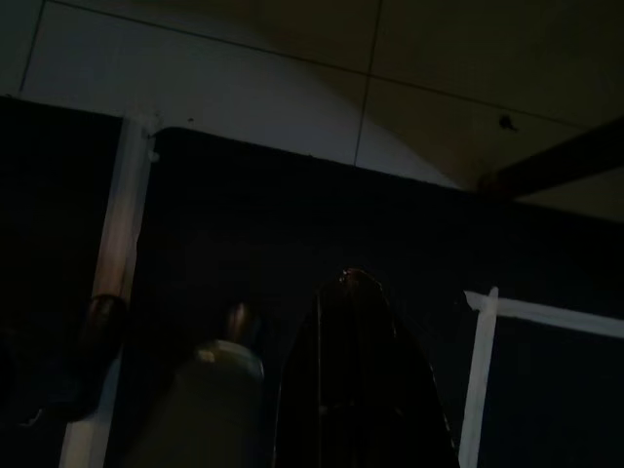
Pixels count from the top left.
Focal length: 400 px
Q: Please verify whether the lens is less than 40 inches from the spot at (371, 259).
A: Yes.
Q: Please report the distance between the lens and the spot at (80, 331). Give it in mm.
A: Approximately 575 millimeters.
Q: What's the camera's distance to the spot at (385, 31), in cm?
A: Approximately 74.1 centimeters.
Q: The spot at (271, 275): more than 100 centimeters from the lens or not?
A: No.
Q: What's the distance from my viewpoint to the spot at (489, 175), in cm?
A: 70.3 centimeters or so.
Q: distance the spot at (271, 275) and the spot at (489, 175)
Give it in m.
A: Around 0.423 meters, point to point.
